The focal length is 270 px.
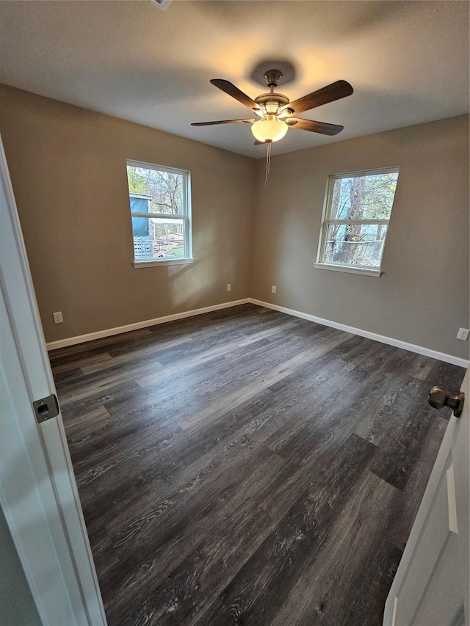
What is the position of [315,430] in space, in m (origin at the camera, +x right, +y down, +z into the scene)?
(0.57, 0.83, 1.89)

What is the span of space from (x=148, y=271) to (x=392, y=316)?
3124 millimetres

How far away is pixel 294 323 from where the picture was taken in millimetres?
3938

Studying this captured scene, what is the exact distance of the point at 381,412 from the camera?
209cm

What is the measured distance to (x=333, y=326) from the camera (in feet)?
12.5

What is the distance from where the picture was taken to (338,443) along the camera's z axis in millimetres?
1782

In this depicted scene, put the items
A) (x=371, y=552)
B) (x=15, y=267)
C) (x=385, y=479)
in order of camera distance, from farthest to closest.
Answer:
(x=385, y=479)
(x=371, y=552)
(x=15, y=267)

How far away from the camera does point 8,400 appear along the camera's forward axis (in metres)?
0.48

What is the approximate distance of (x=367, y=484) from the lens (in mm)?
1504

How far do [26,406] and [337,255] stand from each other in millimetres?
3819

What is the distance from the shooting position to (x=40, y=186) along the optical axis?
2.52 meters

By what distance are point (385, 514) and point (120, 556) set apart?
127cm

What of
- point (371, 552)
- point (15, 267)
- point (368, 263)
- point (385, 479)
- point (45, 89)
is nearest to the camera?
point (15, 267)

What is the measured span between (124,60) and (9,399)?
2.33 meters

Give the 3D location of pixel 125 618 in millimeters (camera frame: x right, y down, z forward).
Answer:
(-395, 1108, 965)

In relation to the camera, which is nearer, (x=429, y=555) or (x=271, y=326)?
(x=429, y=555)

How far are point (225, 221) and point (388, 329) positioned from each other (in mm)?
2749

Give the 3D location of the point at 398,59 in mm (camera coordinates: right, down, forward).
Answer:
(1055, -1640, 1718)

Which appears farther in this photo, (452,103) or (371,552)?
(452,103)

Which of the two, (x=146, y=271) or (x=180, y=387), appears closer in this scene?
(x=180, y=387)

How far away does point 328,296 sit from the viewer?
3805 millimetres

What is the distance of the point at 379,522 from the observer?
1.31m

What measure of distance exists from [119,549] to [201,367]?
1.59m
